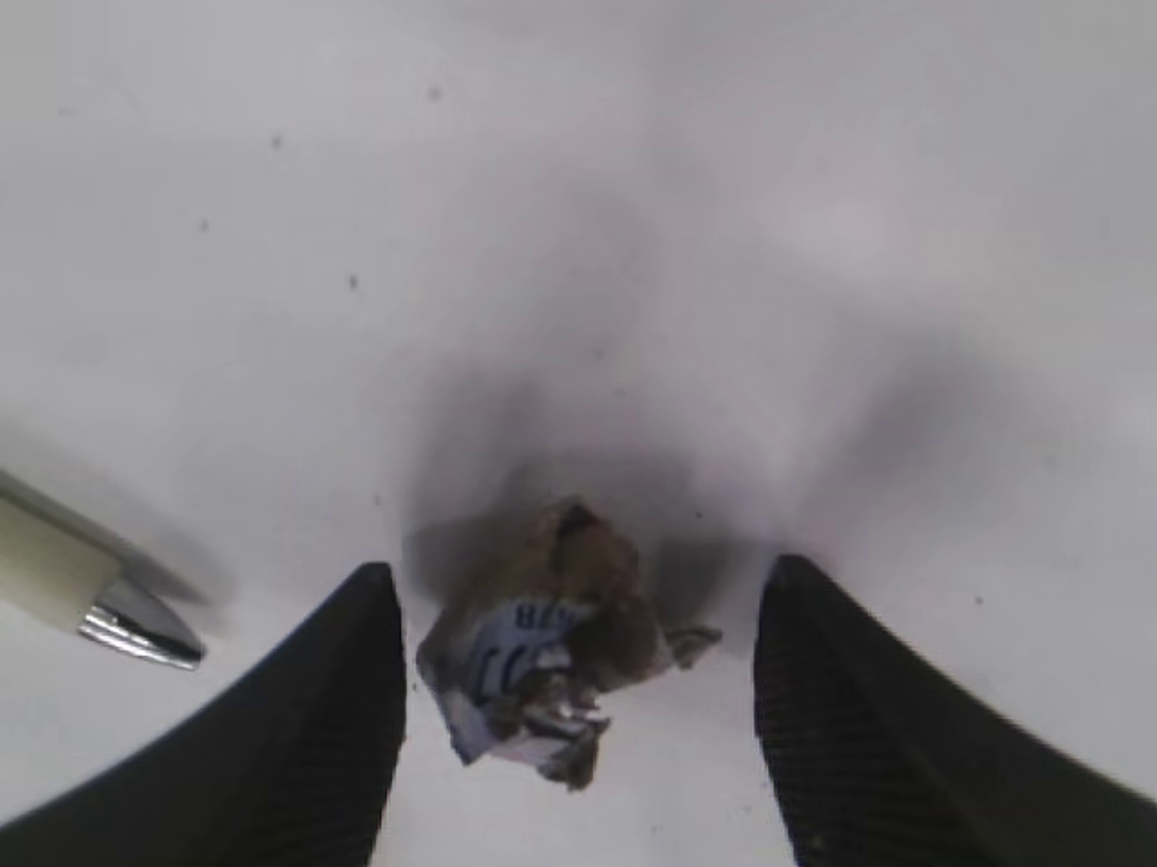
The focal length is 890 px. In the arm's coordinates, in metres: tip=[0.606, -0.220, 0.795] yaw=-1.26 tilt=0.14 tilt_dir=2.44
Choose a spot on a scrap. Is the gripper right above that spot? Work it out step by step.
Scrap: at (534, 660)
Spot straight below the gripper: (573, 585)
Error right in the image: about -0.003 m
Error up in the image: about 0.005 m, ignoring height (the point only appears below the landing spot because of the viewpoint)
Image right, in the arm's axes = (cos(yaw), sin(yaw)) = (cos(-1.26), sin(-1.26)) = (0.306, -0.952)
Image up, in the arm's axes = (-sin(yaw), cos(yaw)) = (0.952, 0.306)
Move = error right * image right + error up * image up = -0.003 * (0.306, -0.952) + 0.005 * (0.952, 0.306) = (0.004, 0.004) m
New position = tip + move = (0.606, -0.220) + (0.004, 0.004) = (0.610, -0.216) m
Distance to move = sqrt(0.004^2 + 0.004^2) = 0.006 m
Lined up (within 0.02 m)? 0.006 < 0.02, so yes
